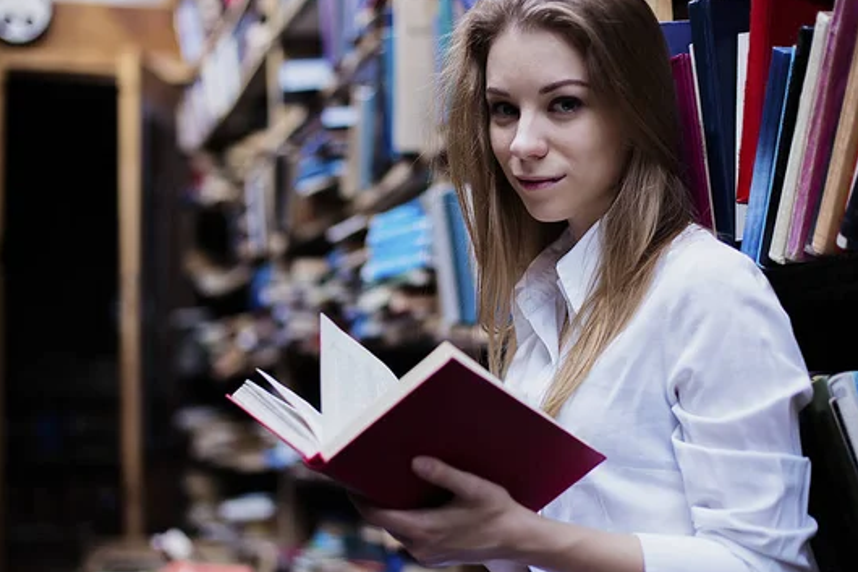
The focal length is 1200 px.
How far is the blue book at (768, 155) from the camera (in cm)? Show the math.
Opposite edges: (784, 46), (750, 256)
Physical size ~ 21.3 cm
Size in the image = sqrt((784 - 750)**2 + (256 - 46)**2) = 213 px
Depth = focal length * physical size / size in the image = 1200 * 21.3 / 213 = 120.0 cm
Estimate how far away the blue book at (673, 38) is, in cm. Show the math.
Opposite edges: (674, 20), (674, 56)
Physical size ~ 4.1 cm
Size in the image = 56 - 20 = 36 px
Depth = focal length * physical size / size in the image = 1200 * 4.1 / 36 = 136.7 cm
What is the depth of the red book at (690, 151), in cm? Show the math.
Opposite edges: (680, 53), (705, 227)
Physical size ~ 19.0 cm
Size in the image = sqrt((705 - 680)**2 + (227 - 53)**2) = 176 px
Depth = focal length * physical size / size in the image = 1200 * 19.0 / 176 = 129.5 cm
